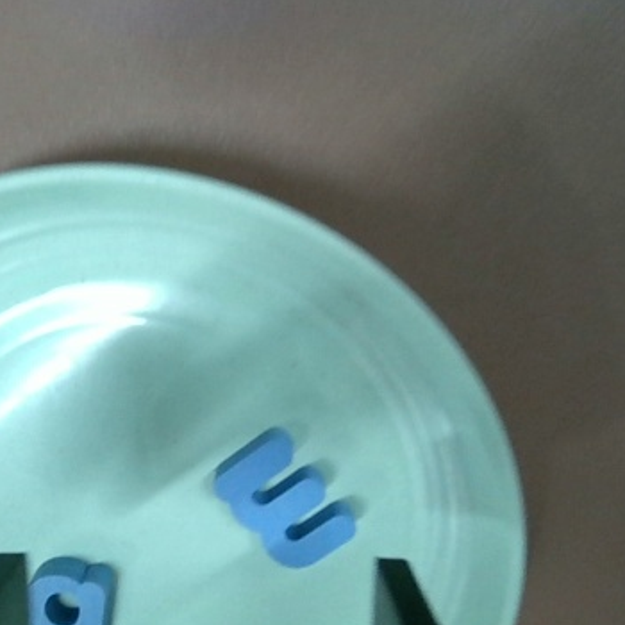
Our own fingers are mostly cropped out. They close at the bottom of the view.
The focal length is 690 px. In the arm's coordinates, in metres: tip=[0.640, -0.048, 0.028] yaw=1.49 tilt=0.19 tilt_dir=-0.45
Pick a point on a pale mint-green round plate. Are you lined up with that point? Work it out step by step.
Pale mint-green round plate: pixel (29, 368)
Where the gripper would land: (216, 534)
Gap right in the picture ≈ -0.048 m
Gap up in the picture ≈ 0.048 m
Picture right, in the arm's axes = (cos(yaw), sin(yaw)) = (cos(1.49), sin(1.49)) = (0.081, 0.997)
Picture up, in the arm's axes = (-sin(yaw), cos(yaw)) = (-0.997, 0.081)
Move = gap right * picture right + gap up * picture up = -0.048 * (0.081, 0.997) + 0.048 * (-0.997, 0.081) = (-0.052, -0.044) m
Target = tip + move = (0.640, -0.048) + (-0.052, -0.044) = (0.588, -0.092) m
Length of the move = sqrt((-0.052)^2 + (-0.044)^2) = 0.068 m
Lined up (within 0.02 m)? 0.068 >= 0.02, so no
